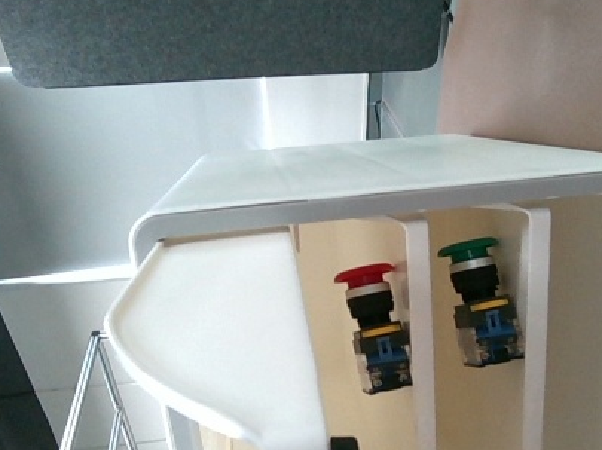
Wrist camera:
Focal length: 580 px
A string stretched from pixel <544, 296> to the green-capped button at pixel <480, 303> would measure 0.043 m.
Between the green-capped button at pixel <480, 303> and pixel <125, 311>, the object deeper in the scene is the green-capped button at pixel <480, 303>.
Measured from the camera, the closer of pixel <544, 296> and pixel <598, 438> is pixel <544, 296>.
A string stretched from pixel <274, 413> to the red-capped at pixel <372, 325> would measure 0.221 m.
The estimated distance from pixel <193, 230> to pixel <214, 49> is 2.518 m.
